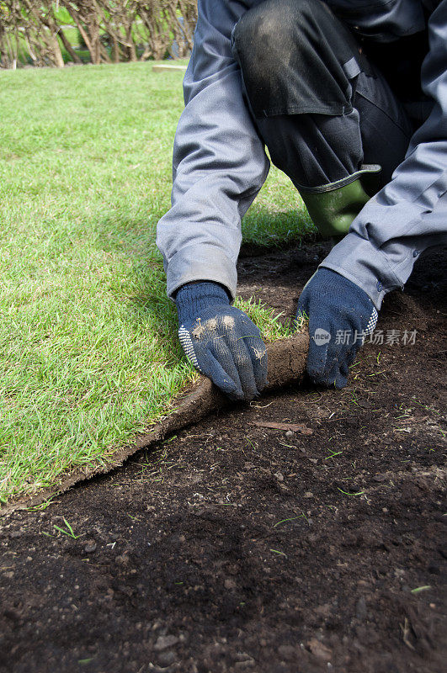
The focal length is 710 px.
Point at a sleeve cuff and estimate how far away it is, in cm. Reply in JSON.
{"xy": [363, 267], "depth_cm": 102.7}
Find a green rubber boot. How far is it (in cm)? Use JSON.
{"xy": [341, 200], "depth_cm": 115.7}
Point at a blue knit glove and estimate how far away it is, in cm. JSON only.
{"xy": [220, 340], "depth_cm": 94.8}
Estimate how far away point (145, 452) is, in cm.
92.5
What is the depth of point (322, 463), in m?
0.882
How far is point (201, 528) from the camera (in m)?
0.800
